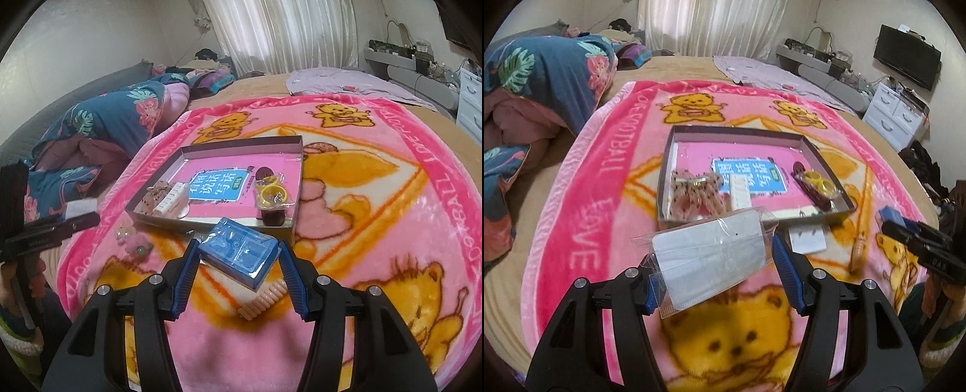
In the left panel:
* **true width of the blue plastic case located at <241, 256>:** 4.2 centimetres
